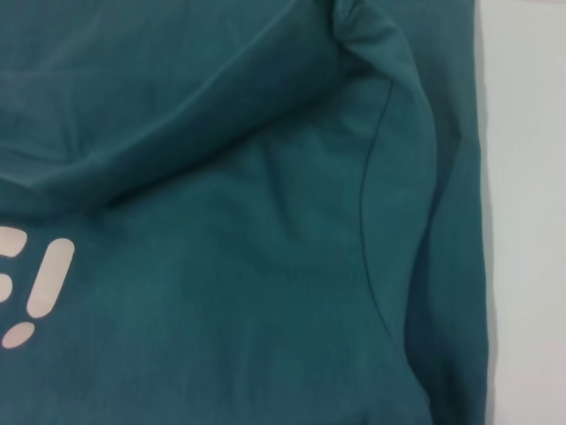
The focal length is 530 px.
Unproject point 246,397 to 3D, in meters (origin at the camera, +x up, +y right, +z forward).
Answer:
(-0.069, -0.016, 0.205)

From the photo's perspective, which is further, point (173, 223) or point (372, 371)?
point (173, 223)

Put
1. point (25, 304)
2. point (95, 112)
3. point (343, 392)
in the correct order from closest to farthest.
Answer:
point (343, 392), point (25, 304), point (95, 112)

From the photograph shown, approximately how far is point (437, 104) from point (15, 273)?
215 mm

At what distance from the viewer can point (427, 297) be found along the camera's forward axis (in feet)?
0.725

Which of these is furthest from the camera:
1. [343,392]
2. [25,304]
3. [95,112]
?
[95,112]

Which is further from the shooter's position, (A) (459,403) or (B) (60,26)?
(B) (60,26)

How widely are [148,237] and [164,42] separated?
129 millimetres

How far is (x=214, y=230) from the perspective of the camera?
0.245 m

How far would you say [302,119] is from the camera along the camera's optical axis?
0.884 feet

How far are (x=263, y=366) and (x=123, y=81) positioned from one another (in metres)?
0.182

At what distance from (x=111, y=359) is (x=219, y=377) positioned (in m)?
0.046

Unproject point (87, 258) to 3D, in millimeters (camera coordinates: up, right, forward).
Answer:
(-20, -92, 247)

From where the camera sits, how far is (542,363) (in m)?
0.206

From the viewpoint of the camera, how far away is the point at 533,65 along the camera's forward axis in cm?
27.7

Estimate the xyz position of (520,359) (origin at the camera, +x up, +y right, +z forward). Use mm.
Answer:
(-56, 89, 207)

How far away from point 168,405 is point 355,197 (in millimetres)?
118

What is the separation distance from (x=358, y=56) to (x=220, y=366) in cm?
16.0

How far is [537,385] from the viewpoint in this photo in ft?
0.664

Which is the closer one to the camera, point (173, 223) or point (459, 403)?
point (459, 403)

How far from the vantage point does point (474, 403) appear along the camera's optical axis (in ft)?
0.662

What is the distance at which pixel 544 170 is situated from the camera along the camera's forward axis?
0.247m

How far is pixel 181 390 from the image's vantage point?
209mm
